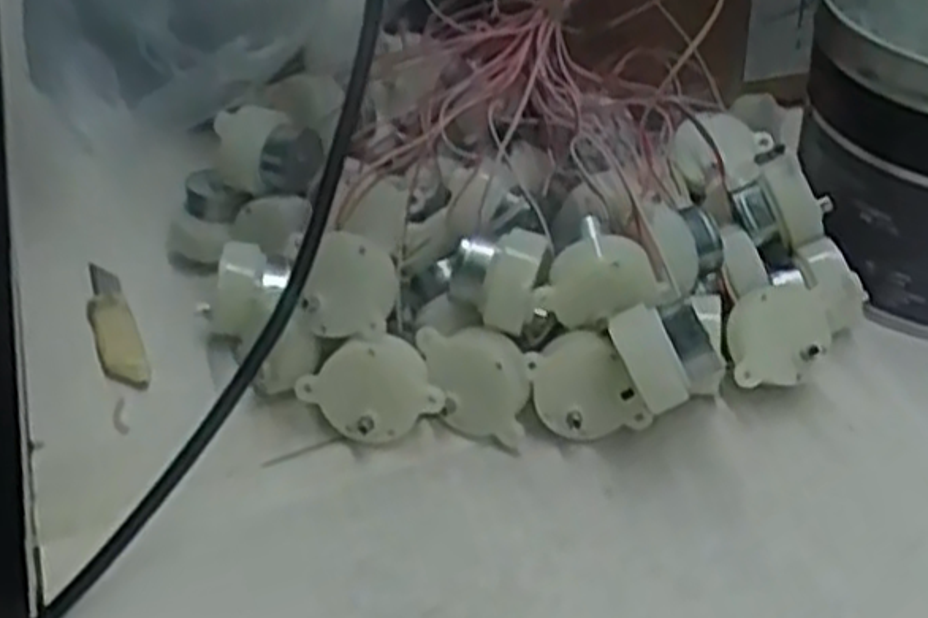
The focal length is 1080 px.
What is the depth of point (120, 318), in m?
0.37
